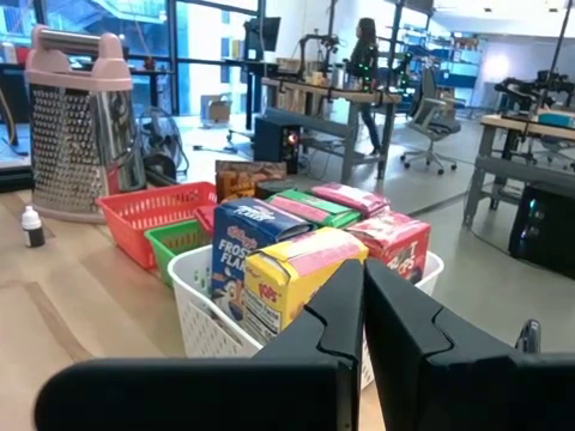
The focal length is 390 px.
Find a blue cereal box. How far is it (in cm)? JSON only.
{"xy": [254, 226], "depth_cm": 27.0}
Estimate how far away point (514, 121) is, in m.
1.632
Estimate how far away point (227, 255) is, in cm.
29.2
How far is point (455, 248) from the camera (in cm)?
213.1
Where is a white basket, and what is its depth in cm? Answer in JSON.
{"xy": [217, 339], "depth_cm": 25.5}
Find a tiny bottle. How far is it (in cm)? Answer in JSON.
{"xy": [30, 217], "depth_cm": 44.1}
